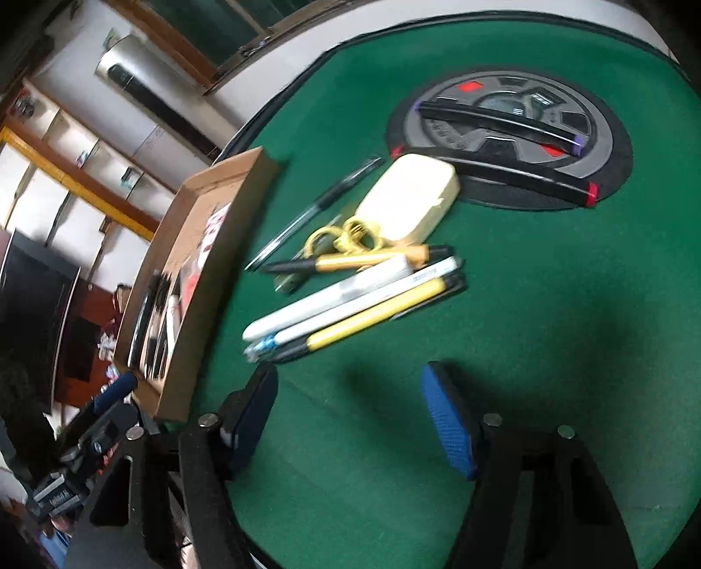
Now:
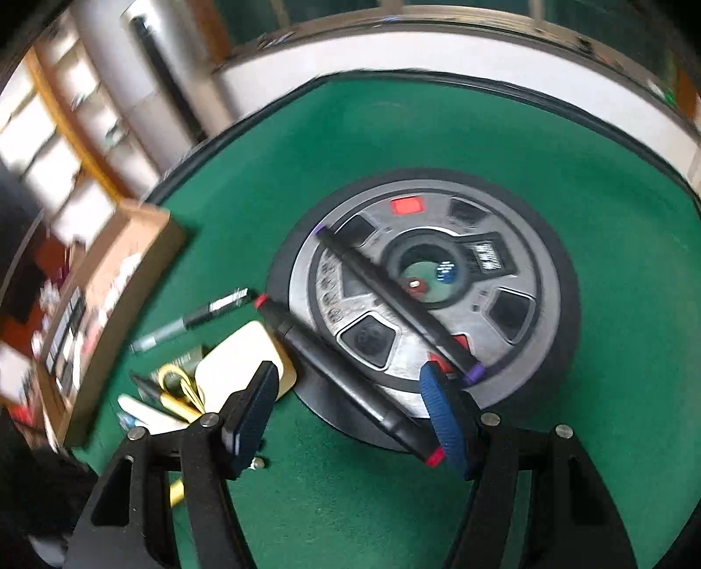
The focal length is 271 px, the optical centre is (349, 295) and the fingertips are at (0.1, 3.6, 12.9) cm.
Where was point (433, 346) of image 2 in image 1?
[541, 143]
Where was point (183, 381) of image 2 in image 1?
[336, 239]
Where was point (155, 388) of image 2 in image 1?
[305, 260]
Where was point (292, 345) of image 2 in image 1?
[451, 161]
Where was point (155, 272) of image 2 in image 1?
[253, 205]
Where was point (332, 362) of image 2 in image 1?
[487, 161]
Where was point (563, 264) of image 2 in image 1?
[589, 95]
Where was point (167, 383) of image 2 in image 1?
[317, 251]
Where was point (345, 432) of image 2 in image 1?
[519, 208]
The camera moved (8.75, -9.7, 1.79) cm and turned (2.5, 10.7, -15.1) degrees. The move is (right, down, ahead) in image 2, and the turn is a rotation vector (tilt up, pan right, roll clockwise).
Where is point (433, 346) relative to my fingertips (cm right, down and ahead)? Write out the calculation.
In image 1: (541, 143)
Lens distortion: too large to triangulate
Depth by eye ~ 13.7 cm
Right of the camera ~ 4.5 cm
Down from the camera ~ 2.7 cm
From the fingertips = (right, down, depth) - fingertips = (4.5, 2.7, 13.7) - (0.1, 3.6, 12.9) = (4.4, -0.9, 0.8) cm
If I closed now, would that point be between the fingertips? maybe
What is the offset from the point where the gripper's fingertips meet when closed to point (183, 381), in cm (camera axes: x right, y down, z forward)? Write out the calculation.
In image 1: (336, 239)
Lens distortion: too large to triangulate
Depth by eye ~ 15.6 cm
Right of the camera ~ -11.6 cm
Down from the camera ~ 6.0 cm
From the fingertips = (right, down, depth) - fingertips = (-11.6, 6.0, 15.6) - (0.1, 3.6, 12.9) = (-11.7, 2.4, 2.7) cm
If I closed now, would that point be between the fingertips? no
